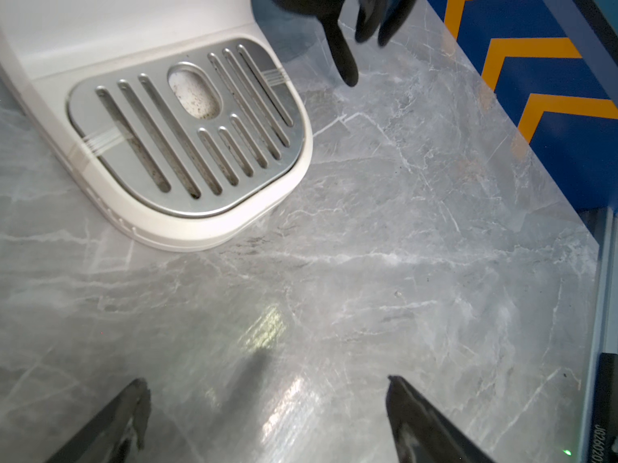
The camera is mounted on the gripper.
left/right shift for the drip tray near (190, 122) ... 36 millimetres to the left
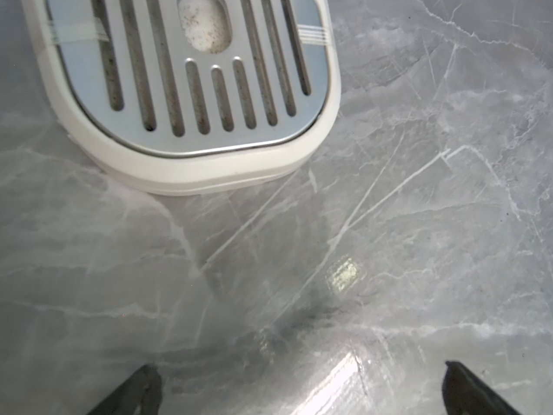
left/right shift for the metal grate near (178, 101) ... 47 millimetres to the left
